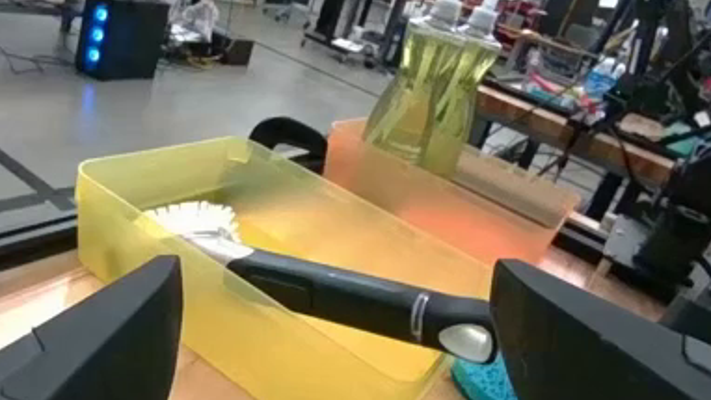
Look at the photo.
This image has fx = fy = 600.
**Is the surface at (239, 12) more in the foreground than the surface at (190, 6)? Return a boolean.**
false

**Is the surface at (250, 387) more in the foreground than the surface at (460, 213)? Return a boolean.**
true

**Is the surface at (103, 207) more in the foreground than the surface at (67, 133)? Return a boolean.**
true

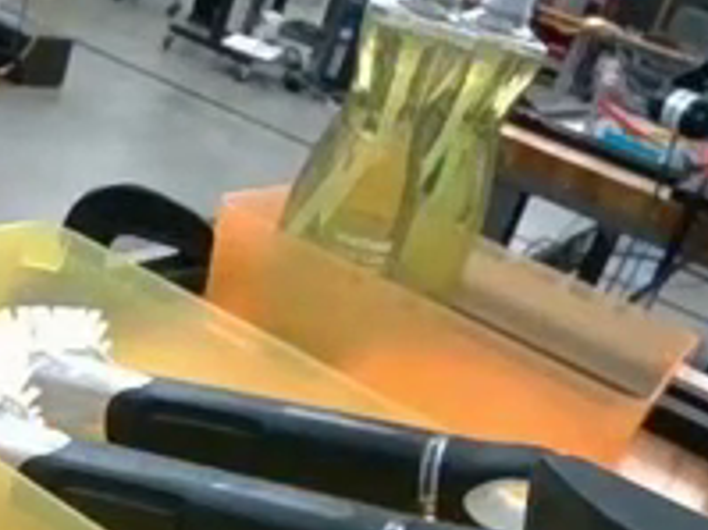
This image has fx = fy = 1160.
**Is the surface at (201, 375) more in the foreground than the surface at (652, 481)? Return a boolean.**
true

**Is the surface at (418, 261) more in the foreground than the surface at (464, 471)? Return a boolean.**
false

**Is the surface at (215, 382) more in the foreground than the surface at (460, 243)? Return a boolean.**
true

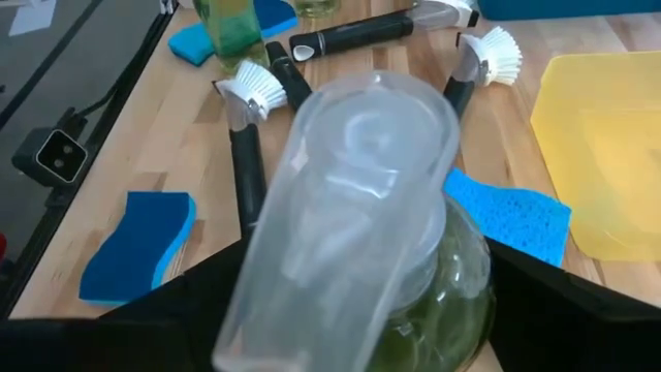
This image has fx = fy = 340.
**Is the surface at (283, 47) more in the foreground than the surface at (507, 224)? Return a boolean.**
false

**Is the surface at (491, 37) more in the foreground than the surface at (557, 210)? Return a boolean.**
false

